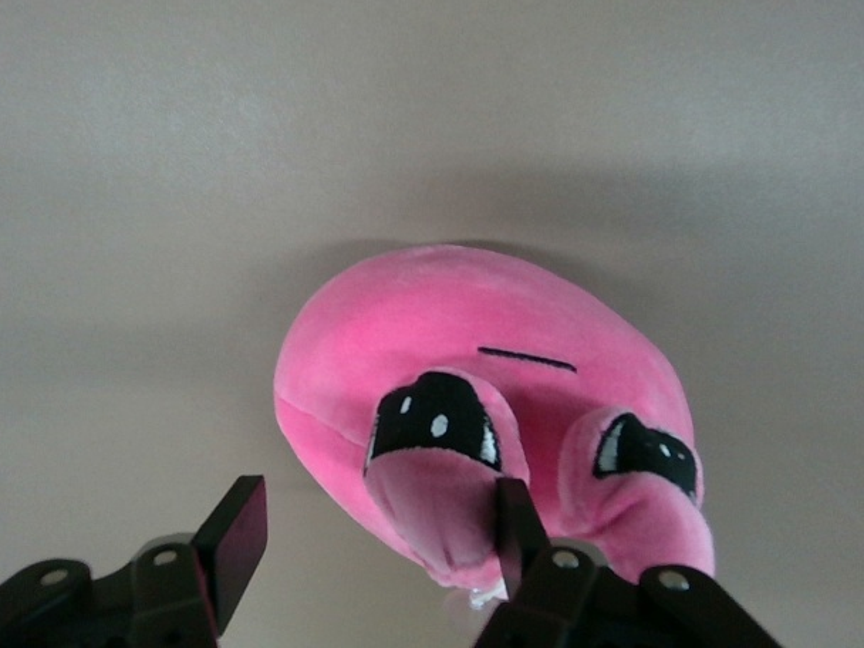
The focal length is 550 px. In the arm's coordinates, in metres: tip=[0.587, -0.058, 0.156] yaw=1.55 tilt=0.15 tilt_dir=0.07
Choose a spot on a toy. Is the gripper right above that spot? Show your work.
Toy: at (445, 370)
Where the gripper would land: (379, 517)
Gap right in the image ≈ 0.022 m
Gap up in the image ≈ 0.037 m
Image right, in the arm's axes = (cos(yaw), sin(yaw)) = (cos(1.55), sin(1.55)) = (0.021, 1.000)
Image up, in the arm's axes = (-sin(yaw), cos(yaw)) = (-1.000, 0.021)
Move = gap right · image right + gap up · image up = 0.022 · (0.021, 1.000) + 0.037 · (-1.000, 0.021) = (-0.037, 0.023) m
New position = tip + move = (0.587, -0.058) + (-0.037, 0.023) = (0.550, -0.035) m
Distance to move = √((-0.037)² + 0.023²) = 0.044 m
Lined up (within 0.02 m)? 0.044 ≥ 0.02, so no
